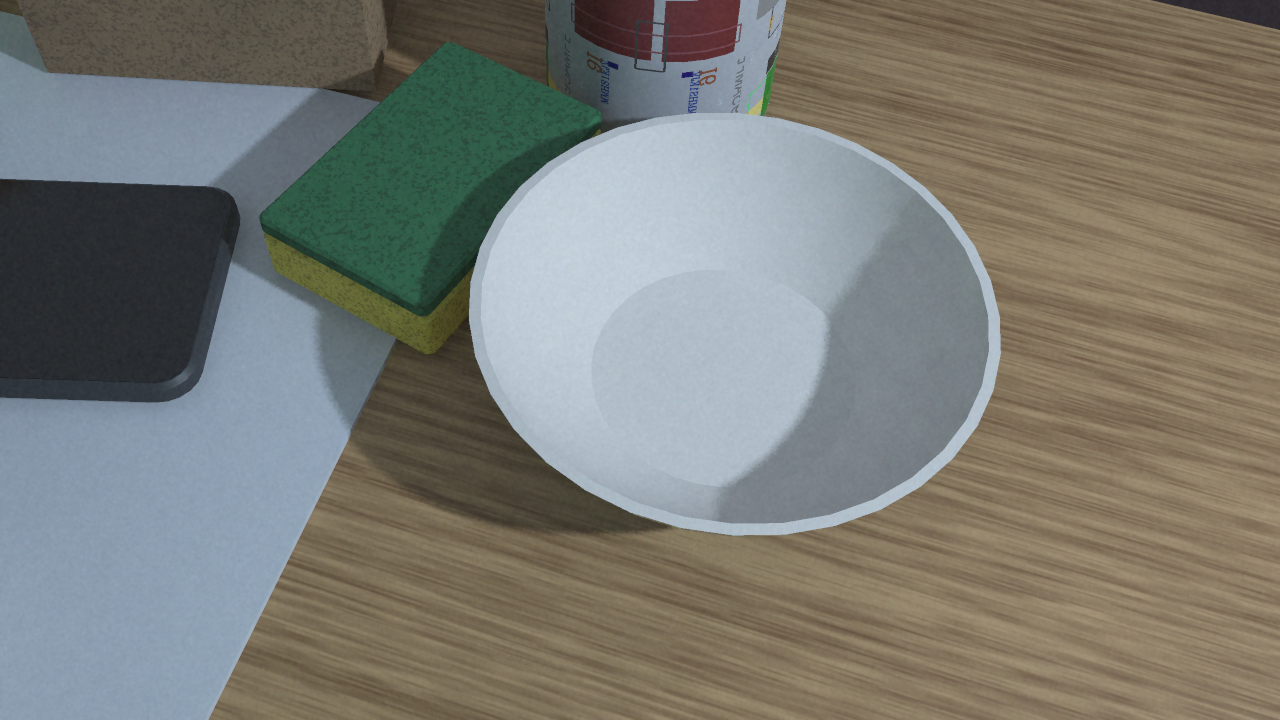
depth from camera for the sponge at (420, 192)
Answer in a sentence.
It's about 14.4 inches away.
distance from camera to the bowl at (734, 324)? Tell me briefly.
Somewhere near 14.6 inches.
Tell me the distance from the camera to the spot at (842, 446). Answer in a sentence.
I'd say 13.7 inches.
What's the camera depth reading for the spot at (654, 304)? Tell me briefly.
About 14.8 inches.
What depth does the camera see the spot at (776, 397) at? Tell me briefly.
14.1 inches or so.
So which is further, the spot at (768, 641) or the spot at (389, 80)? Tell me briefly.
Farther: the spot at (389, 80)
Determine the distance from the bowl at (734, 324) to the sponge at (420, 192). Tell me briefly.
3.8 inches
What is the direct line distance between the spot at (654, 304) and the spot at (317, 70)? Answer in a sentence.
That's roughly 5.5 inches.
